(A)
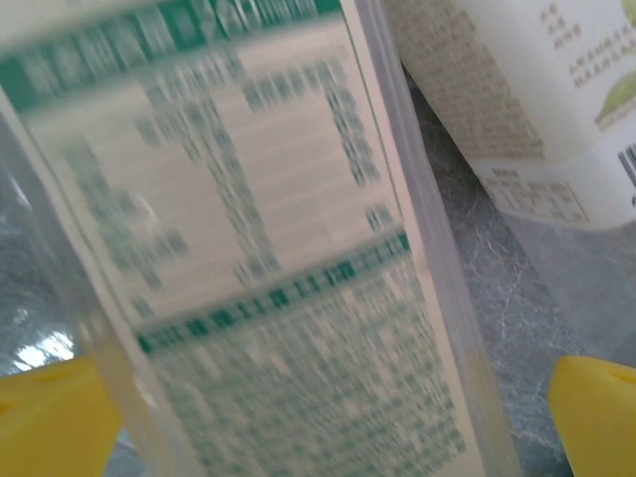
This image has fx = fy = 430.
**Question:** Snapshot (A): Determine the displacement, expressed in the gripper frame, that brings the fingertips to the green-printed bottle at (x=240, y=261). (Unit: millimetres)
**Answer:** 13 millimetres left / 43 millimetres up / 22 millimetres back.

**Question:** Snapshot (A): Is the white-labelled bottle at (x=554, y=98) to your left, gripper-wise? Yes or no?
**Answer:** No.

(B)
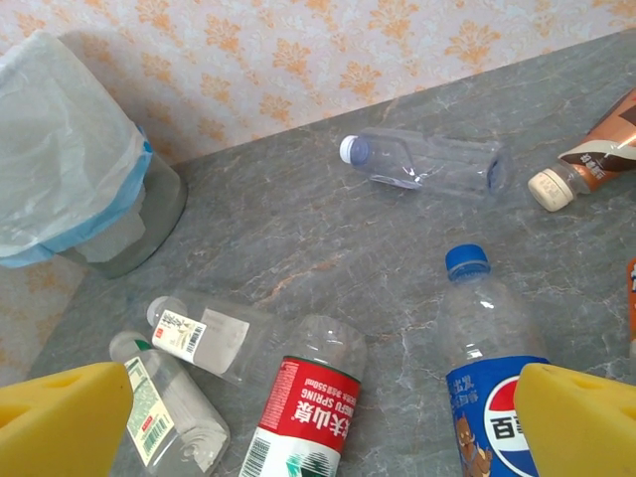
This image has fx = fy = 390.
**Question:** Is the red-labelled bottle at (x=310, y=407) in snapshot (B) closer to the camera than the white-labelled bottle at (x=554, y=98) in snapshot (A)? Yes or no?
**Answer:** No.

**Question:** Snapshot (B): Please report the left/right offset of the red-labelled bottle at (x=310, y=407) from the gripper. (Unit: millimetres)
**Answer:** 8 millimetres left.

